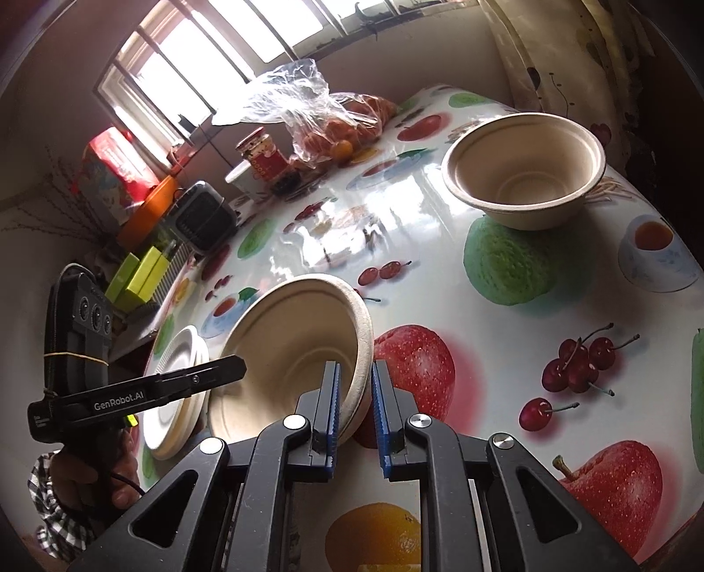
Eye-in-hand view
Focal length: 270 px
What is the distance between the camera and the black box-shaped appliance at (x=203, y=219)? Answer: 46.3 cm
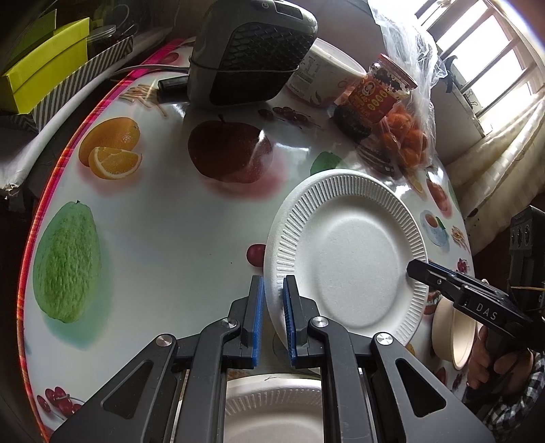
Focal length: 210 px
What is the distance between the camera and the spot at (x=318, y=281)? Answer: 14.4 cm
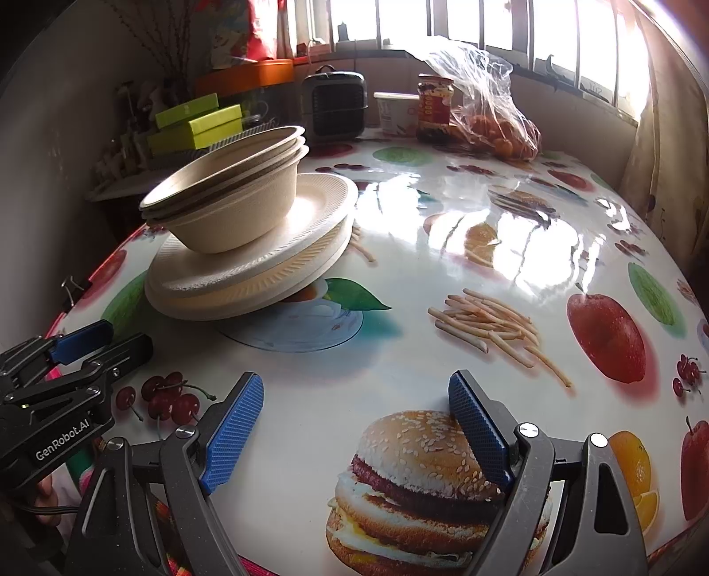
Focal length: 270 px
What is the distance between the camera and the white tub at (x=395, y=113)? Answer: 43.1 cm
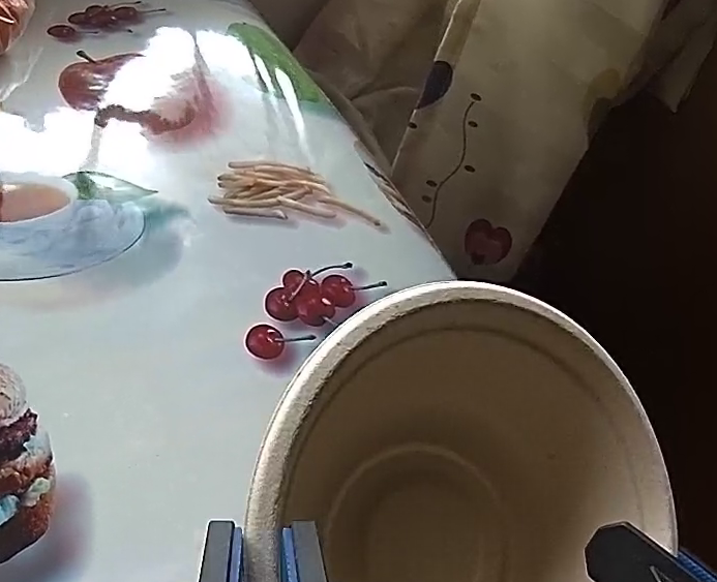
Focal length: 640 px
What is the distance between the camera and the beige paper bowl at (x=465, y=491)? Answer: 18.9 cm
